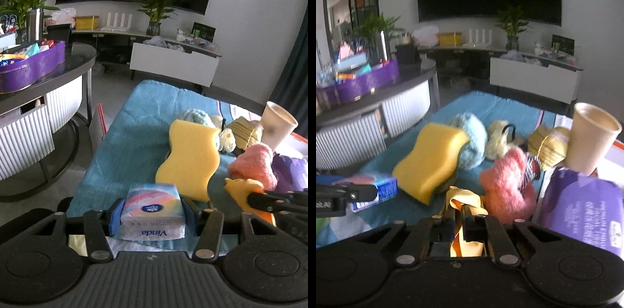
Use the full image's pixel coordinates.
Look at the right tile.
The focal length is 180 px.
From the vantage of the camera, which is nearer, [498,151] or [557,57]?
[498,151]

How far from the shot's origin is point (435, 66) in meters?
0.620

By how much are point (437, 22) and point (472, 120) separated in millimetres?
1692

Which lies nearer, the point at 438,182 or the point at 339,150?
the point at 438,182

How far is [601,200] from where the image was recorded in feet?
0.423

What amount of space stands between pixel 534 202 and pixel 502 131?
0.128 m

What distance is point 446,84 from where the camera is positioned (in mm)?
1589

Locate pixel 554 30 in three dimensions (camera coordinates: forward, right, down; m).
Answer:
(1.010, 0.676, -0.978)

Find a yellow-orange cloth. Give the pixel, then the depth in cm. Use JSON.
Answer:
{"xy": [463, 201], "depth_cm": 12.5}

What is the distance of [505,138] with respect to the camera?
0.812 ft

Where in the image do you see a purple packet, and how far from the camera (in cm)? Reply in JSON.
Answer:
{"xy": [586, 206], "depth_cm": 12.7}

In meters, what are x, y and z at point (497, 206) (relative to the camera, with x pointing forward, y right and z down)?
(0.159, 0.026, 0.049)

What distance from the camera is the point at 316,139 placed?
14.90 inches

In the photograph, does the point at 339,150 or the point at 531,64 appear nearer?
the point at 339,150

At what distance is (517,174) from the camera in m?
0.163

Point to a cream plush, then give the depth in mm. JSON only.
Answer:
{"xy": [497, 139], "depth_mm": 251}

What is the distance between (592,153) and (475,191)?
7.25 inches

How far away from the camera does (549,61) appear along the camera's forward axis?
0.929 meters

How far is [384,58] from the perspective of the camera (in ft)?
2.012

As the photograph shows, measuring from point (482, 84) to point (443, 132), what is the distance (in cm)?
145.8
